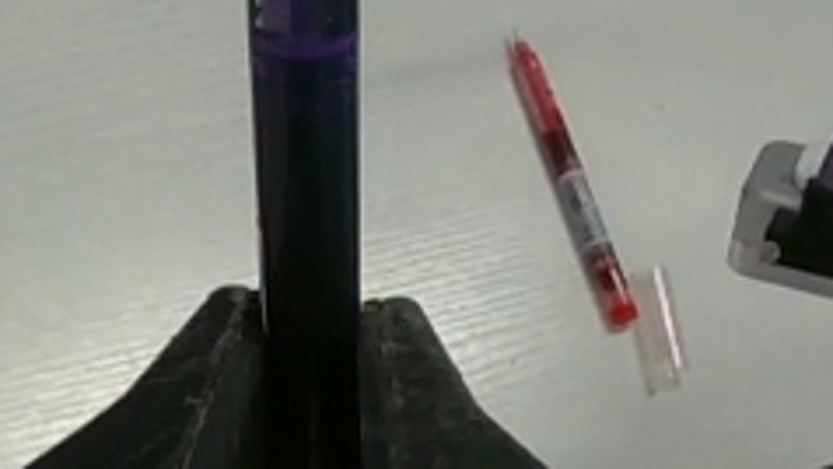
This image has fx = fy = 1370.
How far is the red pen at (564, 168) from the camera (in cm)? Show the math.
Actual size ≈ 12.1 cm
Edge pixels: (513, 36), (625, 327)
Apparent size = √((625 - 513)² + (327 - 36)²) = 312 px
Distance = focal length · actual size / apparent size = 1370 · 12.1 / 312 = 53.1 cm
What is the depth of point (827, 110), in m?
0.562
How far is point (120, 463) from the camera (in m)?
0.095
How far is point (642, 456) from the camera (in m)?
0.460
